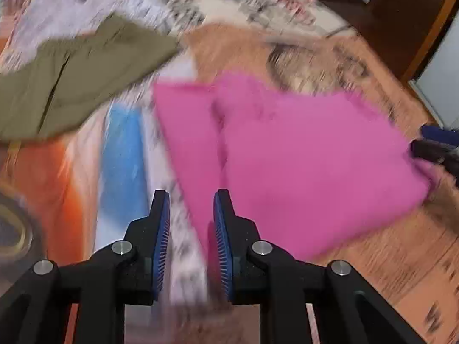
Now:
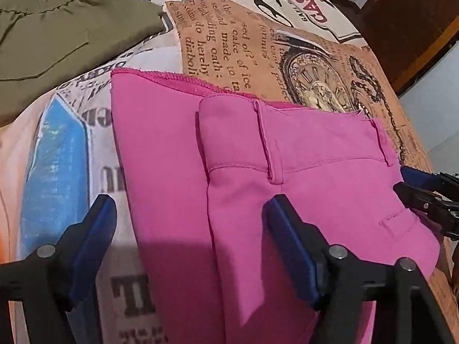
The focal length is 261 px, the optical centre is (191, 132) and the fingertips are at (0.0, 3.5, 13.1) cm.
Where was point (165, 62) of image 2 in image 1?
[183, 74]
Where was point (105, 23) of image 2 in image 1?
[136, 54]
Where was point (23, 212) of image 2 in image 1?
[99, 181]
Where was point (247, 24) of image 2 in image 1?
[241, 37]
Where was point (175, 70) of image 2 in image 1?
[190, 76]
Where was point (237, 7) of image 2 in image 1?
[233, 26]
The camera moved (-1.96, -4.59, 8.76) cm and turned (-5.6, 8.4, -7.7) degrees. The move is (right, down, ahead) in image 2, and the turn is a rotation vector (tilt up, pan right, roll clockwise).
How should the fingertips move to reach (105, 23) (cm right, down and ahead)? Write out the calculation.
Same point in image 1: (136, 54)
Lens distortion: too large to triangulate
Estimated depth ≈ 25.3 cm
Right of the camera ≈ -9.3 cm
Down from the camera ≈ -11.8 cm
From the fingertips = (right, down, depth) - fingertips = (-9.3, -11.8, 25.3) - (0.0, 3.5, 13.1) = (-9.3, -15.3, 12.2) cm
Is that point where the fingertips would close? no
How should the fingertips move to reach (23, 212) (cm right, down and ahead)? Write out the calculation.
Same point in image 1: (99, 181)
Lens distortion: too large to triangulate
Estimated depth ≈ 11.3 cm
Right of the camera ≈ -9.0 cm
Down from the camera ≈ 4.3 cm
From the fingertips = (right, down, depth) - fingertips = (-9.0, 4.3, 11.3) - (0.0, 3.5, 13.1) = (-9.0, 0.8, -1.8) cm
Is that point where the fingertips would close? no
